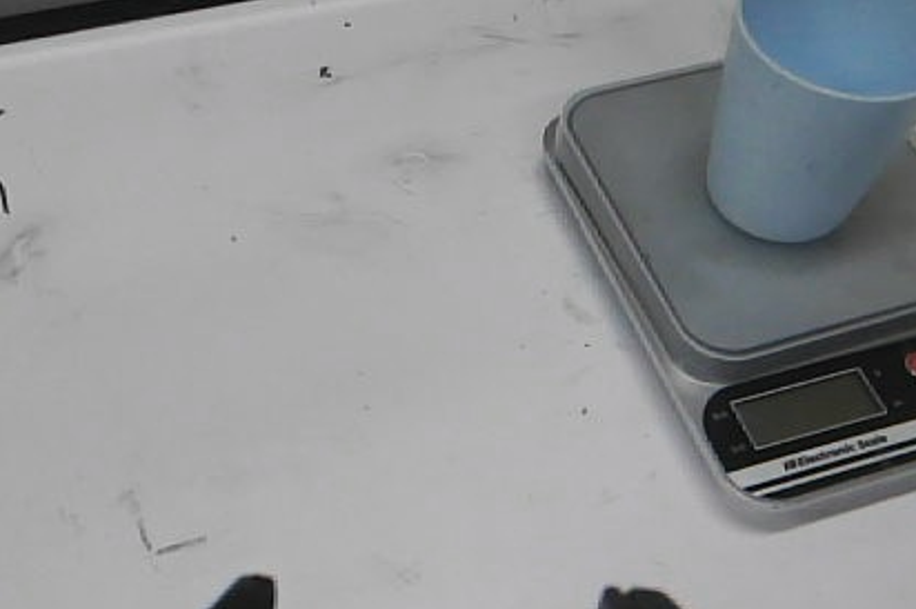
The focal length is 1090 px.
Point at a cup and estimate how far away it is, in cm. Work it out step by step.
Pixel: (843, 47)
Edges: (731, 36), (896, 149)
Apparent span = sqrt((896 - 731)^2 + (149 - 36)^2) = 200 px
True span: about 6.7 cm
Depth = focal length * true span / apparent span = 1090 * 6.7 / 200 = 36.5 cm
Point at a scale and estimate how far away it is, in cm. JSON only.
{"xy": [843, 370], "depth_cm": 40.7}
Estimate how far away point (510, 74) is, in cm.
51.7
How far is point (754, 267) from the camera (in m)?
0.410
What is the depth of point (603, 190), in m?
0.428
